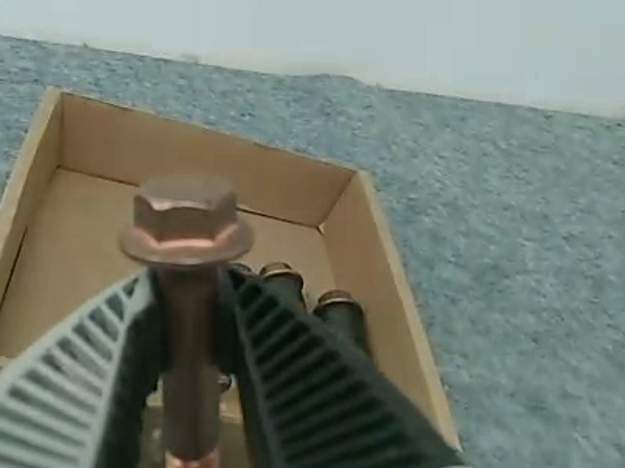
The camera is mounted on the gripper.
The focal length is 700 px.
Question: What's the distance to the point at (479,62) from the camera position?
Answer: roughly 59.3 cm

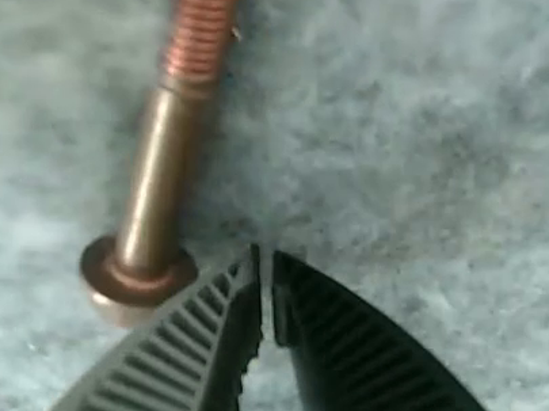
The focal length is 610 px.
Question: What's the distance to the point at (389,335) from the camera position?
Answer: roughly 9.8 cm

